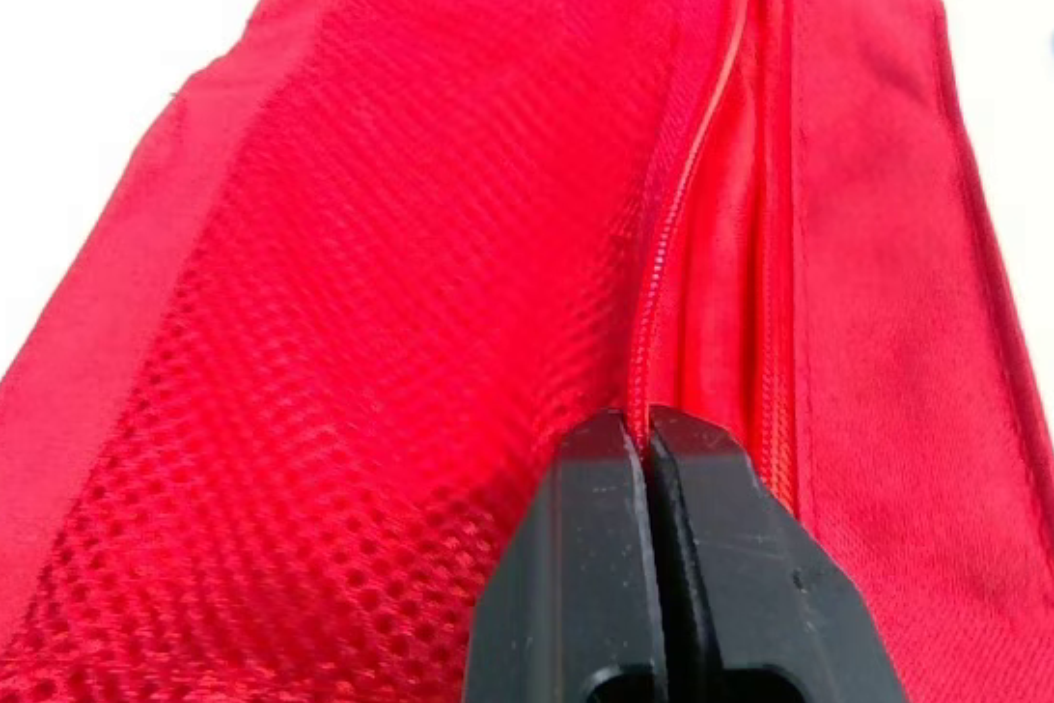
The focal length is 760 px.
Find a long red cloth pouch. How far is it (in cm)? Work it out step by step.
Position in the image: (294, 340)
Edges: (16, 359), (1026, 359)
Size in the image = 1026 - 16 = 1010 px
Physical size: about 17.1 cm
Depth = focal length * physical size / size in the image = 760 * 17.1 / 1010 = 12.9 cm
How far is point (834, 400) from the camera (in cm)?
11.3
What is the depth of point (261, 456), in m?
0.11
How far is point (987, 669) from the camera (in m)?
0.10
